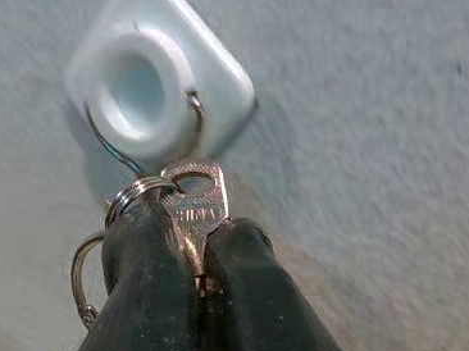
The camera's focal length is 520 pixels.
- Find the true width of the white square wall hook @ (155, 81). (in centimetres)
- ~4.6 centimetres
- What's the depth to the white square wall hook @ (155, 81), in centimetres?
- ~12.3 centimetres
